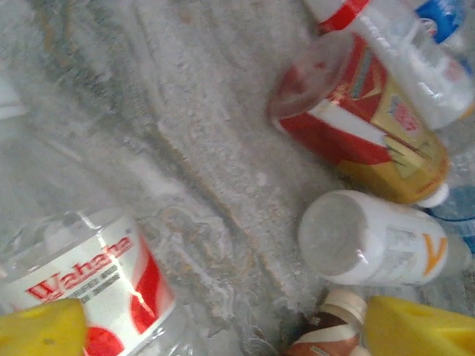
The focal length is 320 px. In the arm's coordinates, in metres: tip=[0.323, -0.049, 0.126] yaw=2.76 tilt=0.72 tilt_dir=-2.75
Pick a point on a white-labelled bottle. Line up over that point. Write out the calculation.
White-labelled bottle: at (436, 81)
Going straight down, the gripper lands at: (157, 279)
Error right in the image ≈ 0.233 m
Error up in the image ≈ 0.132 m
Image right, in the arm's axes = (cos(yaw), sin(yaw)) = (cos(2.76), sin(2.76)) = (-0.928, 0.372)
Image up, in the arm's axes = (-sin(yaw), cos(yaw)) = (-0.372, -0.928)
Move = error right × image right + error up × image up = 0.233 × (-0.928, 0.372) + 0.132 × (-0.372, -0.928) = (-0.265, -0.036) m
Target = tip + move = (0.323, -0.049) + (-0.265, -0.036) = (0.058, -0.085) m
Length of the move = √((-0.265)² + (-0.036)²) = 0.267 m
Lined up before moving (within 0.02 m)? 0.267 ≥ 0.02, so no
